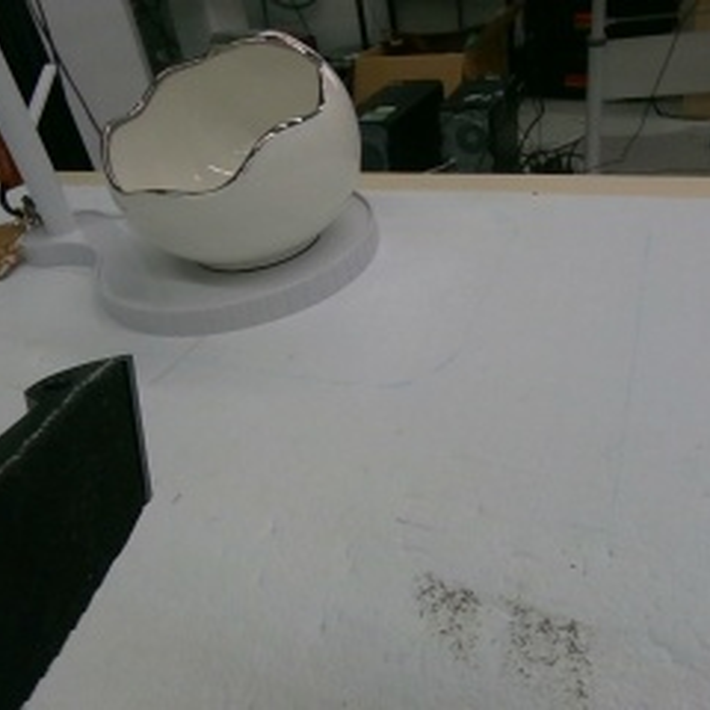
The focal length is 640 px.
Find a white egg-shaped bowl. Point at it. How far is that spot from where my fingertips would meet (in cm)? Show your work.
Where the fingertips would meet: at (426, 403), depth ≈ 11.2 cm
White egg-shaped bowl: at (202, 146), depth ≈ 37.9 cm
Ahead = object depth - fingertip depth = 37.9 - 11.2 = 26.7 cm
Right of the fingertips ≈ -11.1 cm
Down from the fingertips ≈ -13.2 cm
Distance = √(ahead² + right² + down²) = √(26.7² + (-11.1)² + (-13.2)²) = 31.8 cm
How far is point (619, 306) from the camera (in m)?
0.293
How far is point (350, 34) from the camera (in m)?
2.725
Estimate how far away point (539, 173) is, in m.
1.992
